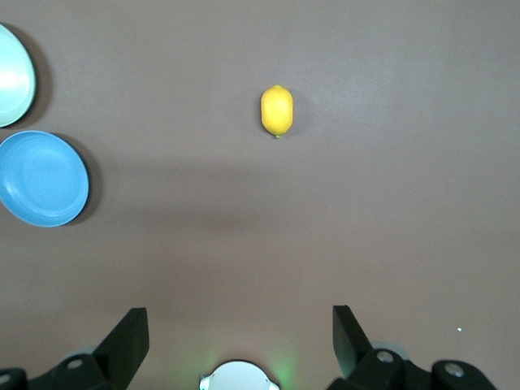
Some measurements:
what length is the lemon at x=277, y=110
Give it in centimetres. Answer in JSON.
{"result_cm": 9.3}

Work out whether the lemon at x=277, y=110 or the blue plate at x=41, y=178 is the more distant one. Answer in JSON.
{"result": "blue plate"}

narrower than 10 centimetres, the lemon at x=277, y=110? Answer in JSON.
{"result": true}

What's the camera depth reading for the pale mint-green plate at x=13, y=73 (centimetres)? Answer in JSON.
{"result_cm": 60.1}

